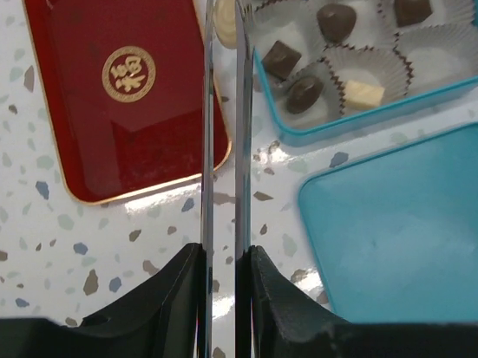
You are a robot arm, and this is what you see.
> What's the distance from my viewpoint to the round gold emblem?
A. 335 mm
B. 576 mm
A
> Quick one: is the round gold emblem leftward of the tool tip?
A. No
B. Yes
B
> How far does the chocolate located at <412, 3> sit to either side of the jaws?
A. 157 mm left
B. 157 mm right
B
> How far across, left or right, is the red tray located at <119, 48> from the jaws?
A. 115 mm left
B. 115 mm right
A
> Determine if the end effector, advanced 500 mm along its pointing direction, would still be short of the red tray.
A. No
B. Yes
A
